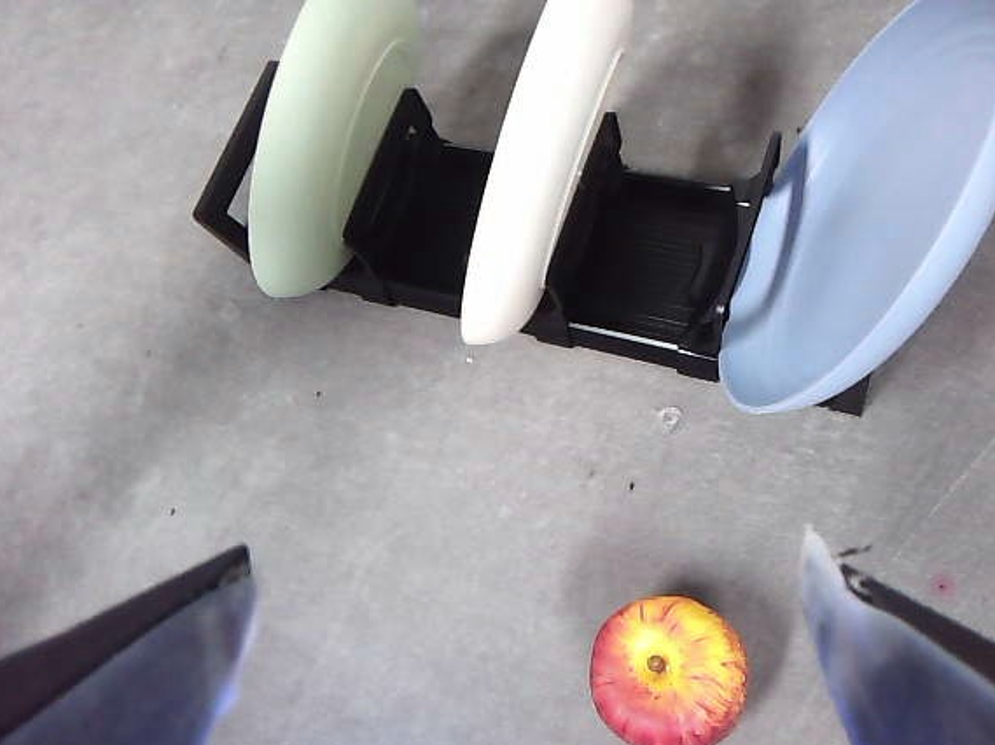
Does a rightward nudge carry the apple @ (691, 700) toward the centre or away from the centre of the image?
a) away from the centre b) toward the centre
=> a
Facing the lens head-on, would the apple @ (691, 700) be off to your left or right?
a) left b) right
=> a
